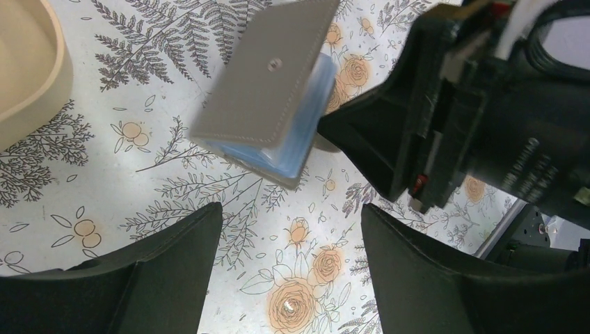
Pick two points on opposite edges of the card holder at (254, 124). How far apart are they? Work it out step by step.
Real size: about 7.2 cm
Opposite edges: (233, 56), (327, 101)
Size in pixels = sqrt((327 - 233)^2 + (101 - 56)^2) = 104 px
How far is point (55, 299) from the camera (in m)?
0.047
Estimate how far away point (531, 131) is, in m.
0.111
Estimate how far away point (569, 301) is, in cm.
4.1
